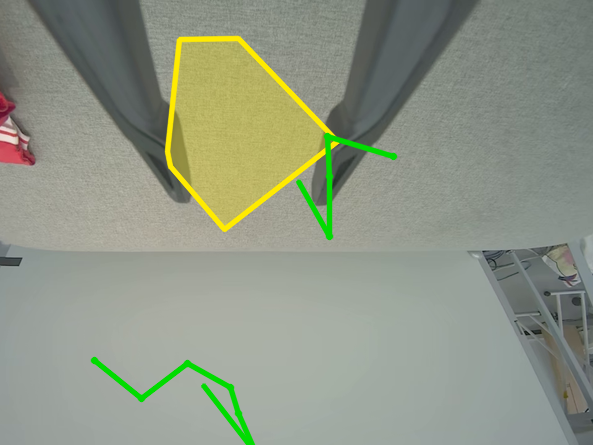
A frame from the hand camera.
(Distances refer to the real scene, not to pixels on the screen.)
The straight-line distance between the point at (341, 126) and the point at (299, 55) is 0.183 m.
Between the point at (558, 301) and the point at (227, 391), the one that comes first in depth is the point at (227, 391).
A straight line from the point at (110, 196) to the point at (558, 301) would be 2.870 m long.
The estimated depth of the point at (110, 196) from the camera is 0.329 m.
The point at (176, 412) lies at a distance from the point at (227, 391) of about 0.093 m.
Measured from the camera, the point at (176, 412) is 0.495 m away.
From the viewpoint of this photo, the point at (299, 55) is 0.233 m away.
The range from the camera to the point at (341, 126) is 0.081 m.
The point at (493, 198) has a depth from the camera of 0.425 m.
